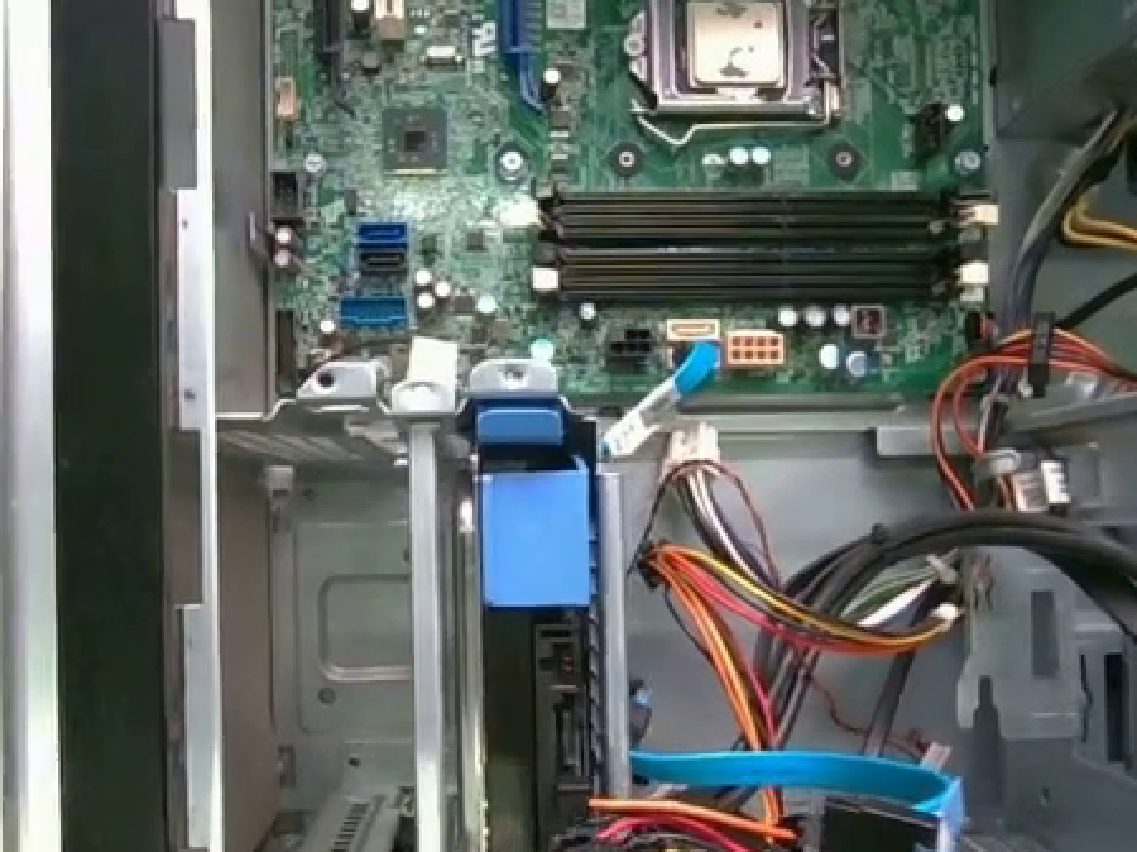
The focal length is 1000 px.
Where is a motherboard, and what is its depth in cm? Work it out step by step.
Location: (600, 127)
Edge pixels: (271, 144), (984, 144)
Apparent size = 984 - 271 = 713 px
Real size ~ 24.9 cm
Distance = focal length * real size / apparent size = 1000 * 24.9 / 713 = 34.9 cm
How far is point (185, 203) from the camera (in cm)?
18.6
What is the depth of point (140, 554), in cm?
17.8
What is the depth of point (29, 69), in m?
0.352
